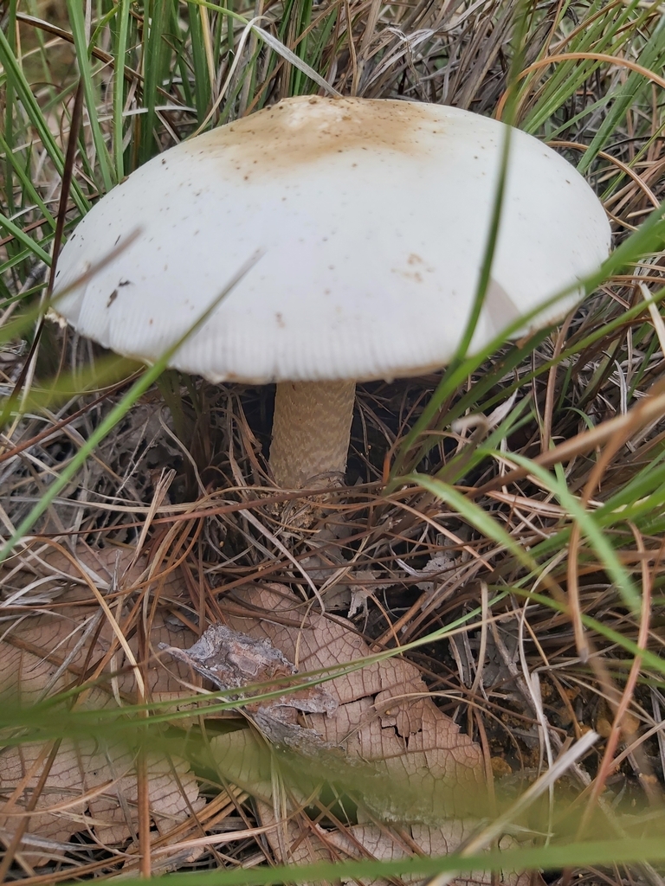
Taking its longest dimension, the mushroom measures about 12 centimeters.
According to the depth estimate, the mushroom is 14 centimeters from the camera.
